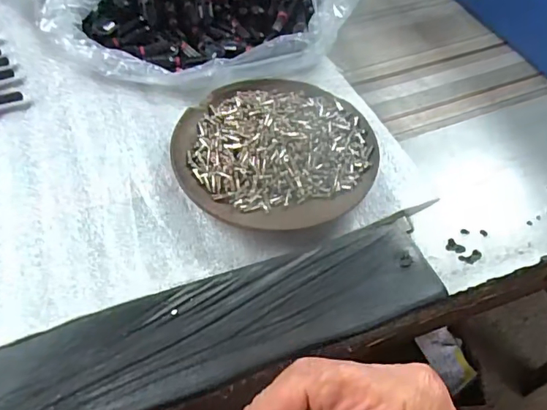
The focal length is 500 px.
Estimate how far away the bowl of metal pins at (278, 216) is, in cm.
29.0
